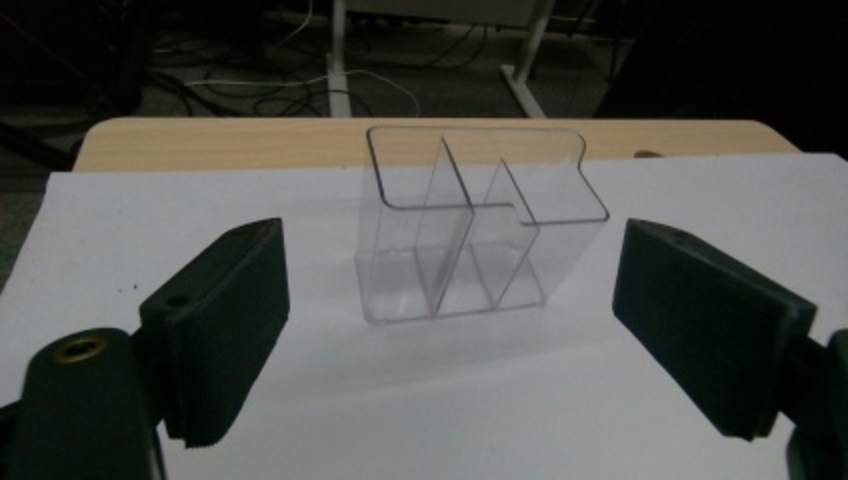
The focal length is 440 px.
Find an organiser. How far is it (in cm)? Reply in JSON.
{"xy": [485, 215], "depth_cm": 21.3}
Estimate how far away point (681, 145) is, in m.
0.509
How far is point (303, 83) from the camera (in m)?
1.574
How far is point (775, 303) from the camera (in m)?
0.069
